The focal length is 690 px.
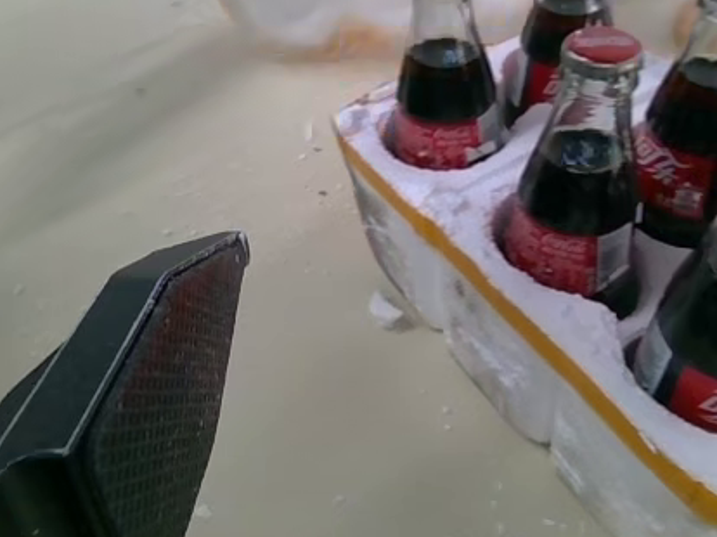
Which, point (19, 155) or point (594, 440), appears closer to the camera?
point (594, 440)

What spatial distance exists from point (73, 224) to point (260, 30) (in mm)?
194

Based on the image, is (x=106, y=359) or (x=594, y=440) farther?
(x=594, y=440)

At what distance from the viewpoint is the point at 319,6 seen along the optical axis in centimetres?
49.1

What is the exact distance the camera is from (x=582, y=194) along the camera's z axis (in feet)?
0.801

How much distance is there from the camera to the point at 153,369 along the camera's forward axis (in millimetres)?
71

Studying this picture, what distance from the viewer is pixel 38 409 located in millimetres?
63

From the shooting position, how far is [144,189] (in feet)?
1.612

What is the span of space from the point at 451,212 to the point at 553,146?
0.060 meters

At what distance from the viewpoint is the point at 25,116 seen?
0.574 meters

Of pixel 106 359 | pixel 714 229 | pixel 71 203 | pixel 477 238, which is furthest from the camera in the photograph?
pixel 71 203

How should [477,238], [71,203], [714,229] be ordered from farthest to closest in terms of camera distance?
[71,203] > [477,238] > [714,229]

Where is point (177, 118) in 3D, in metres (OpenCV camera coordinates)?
(-0.145, -0.121, 0.547)

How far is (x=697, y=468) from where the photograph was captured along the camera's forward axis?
209 millimetres

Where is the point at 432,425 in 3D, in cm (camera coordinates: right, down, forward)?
(3.7, 7.7, 34.1)

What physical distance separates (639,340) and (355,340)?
16.6 centimetres

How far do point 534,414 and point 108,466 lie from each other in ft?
0.843

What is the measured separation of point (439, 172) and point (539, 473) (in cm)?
14.6

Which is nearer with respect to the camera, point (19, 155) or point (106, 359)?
point (106, 359)

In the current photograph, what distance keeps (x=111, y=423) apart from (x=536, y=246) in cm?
21.9

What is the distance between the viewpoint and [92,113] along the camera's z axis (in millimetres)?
567

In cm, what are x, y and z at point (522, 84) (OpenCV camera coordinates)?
(8.3, -9.3, 33.6)

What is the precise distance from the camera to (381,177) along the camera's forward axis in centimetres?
31.2
